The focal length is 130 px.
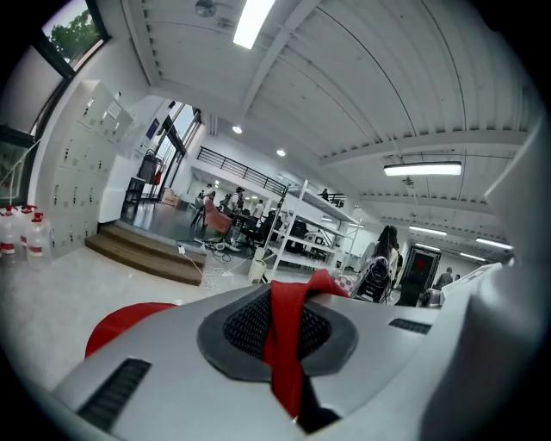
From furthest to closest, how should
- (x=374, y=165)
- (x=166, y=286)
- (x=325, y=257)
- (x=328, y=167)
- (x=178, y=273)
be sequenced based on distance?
1. (x=325, y=257)
2. (x=328, y=167)
3. (x=374, y=165)
4. (x=178, y=273)
5. (x=166, y=286)

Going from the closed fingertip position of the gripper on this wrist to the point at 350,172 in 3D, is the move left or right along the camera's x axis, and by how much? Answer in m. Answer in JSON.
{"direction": "right", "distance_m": 1.855}

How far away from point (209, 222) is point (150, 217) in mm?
1374

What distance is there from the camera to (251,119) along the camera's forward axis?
189.9cm

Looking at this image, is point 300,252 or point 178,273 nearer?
point 178,273

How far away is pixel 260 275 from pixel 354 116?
2808 millimetres

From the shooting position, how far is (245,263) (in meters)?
2.375

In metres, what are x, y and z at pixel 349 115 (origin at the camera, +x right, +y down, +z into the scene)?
(1.072, -1.468, 1.259)

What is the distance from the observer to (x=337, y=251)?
261.7cm

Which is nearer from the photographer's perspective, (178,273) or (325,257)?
(178,273)

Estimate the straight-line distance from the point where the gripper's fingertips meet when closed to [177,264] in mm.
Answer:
2011

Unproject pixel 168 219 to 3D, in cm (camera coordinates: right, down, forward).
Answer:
(-251.5, -15.5, 273.7)

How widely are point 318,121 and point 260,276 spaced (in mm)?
2708

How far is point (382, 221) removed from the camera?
3929 mm

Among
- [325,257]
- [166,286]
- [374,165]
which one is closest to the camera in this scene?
[166,286]

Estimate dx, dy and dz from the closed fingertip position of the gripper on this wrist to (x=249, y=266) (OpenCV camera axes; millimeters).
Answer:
(-401, 740, 2297)

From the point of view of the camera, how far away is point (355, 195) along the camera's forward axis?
10.566ft

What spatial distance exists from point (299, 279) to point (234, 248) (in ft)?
4.724

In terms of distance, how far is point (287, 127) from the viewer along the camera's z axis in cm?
200.4

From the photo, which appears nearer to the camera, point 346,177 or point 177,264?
point 177,264

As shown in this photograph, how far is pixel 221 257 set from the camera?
215.9cm

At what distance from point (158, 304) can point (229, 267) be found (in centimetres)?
189.7

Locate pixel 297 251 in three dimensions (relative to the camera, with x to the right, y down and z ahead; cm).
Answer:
(66.0, 61.5, 301.5)

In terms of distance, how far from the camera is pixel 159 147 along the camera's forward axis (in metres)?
2.777

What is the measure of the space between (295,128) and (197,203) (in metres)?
2.899

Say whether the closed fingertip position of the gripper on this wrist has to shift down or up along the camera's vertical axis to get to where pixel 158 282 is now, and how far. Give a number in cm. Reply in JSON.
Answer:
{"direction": "down", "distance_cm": 61.7}

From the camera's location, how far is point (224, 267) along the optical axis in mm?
2174
